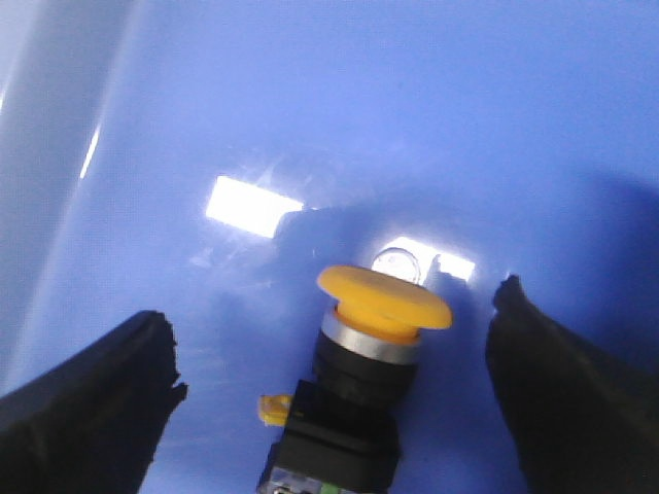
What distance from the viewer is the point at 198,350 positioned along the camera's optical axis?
162mm

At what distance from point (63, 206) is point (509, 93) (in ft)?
0.471

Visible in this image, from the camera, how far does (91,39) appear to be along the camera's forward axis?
14.5cm

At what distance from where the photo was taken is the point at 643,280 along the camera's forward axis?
0.519 ft

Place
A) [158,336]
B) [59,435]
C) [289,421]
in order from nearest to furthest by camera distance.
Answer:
[59,435], [158,336], [289,421]

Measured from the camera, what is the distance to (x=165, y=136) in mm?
163

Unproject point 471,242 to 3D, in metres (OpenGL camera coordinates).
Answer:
(0.045, -0.006, -0.161)

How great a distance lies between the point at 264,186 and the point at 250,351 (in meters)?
0.053

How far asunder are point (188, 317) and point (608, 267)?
0.437ft

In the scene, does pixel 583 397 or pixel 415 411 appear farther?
pixel 415 411

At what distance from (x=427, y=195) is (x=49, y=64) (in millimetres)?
115

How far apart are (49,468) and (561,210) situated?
0.149 metres

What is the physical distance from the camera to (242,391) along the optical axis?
16.2cm

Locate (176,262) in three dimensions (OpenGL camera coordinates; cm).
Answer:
(-4.9, -1.2, -16.3)

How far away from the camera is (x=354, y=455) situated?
133mm

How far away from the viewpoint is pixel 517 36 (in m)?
0.162

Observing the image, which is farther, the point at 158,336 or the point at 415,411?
the point at 415,411

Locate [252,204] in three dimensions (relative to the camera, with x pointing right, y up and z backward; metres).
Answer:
(-0.025, 0.006, -0.163)

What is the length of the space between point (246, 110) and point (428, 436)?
0.391 feet

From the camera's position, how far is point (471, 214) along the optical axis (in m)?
0.162

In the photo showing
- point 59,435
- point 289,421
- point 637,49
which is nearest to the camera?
point 59,435

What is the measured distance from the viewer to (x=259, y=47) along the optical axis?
0.164m

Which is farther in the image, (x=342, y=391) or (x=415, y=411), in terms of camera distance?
(x=415, y=411)
